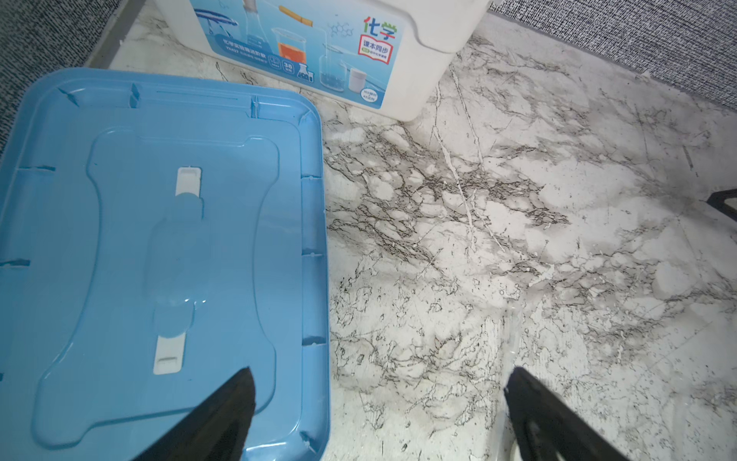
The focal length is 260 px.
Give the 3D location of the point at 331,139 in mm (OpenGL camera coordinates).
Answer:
(-54, 103, -292)

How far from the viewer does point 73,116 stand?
230 millimetres

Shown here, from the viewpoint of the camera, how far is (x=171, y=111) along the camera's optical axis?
9.88 inches

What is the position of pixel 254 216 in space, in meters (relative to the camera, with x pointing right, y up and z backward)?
(-0.118, 0.017, -0.245)

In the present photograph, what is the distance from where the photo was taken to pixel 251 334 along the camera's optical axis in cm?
21.9

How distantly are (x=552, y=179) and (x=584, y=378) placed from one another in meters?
0.231

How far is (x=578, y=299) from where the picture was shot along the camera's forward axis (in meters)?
0.313

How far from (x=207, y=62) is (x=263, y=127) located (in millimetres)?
98

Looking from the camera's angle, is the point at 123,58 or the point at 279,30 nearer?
the point at 279,30

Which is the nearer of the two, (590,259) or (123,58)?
(123,58)

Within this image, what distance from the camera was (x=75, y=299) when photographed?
0.649ft

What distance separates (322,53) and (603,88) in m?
0.480

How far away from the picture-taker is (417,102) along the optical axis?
279 mm

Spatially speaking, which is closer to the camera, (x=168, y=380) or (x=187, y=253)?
(x=168, y=380)

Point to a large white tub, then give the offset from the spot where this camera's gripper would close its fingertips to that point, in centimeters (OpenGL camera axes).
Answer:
(418, 60), offset (3.6, 19.9, -13.7)

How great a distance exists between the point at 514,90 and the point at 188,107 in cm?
41.9

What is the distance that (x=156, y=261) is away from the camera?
0.217 m

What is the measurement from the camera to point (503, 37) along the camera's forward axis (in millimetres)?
410

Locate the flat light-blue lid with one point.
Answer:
(159, 239)
